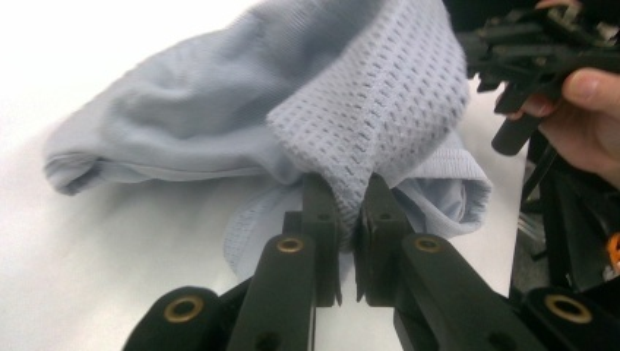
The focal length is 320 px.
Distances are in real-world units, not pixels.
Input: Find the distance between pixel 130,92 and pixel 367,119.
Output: 120 mm
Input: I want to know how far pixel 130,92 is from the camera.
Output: 153 mm
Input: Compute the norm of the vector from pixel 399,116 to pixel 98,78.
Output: 219 mm
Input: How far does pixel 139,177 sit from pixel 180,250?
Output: 48 mm
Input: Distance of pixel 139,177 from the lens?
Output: 175 mm
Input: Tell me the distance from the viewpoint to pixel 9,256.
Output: 156 mm
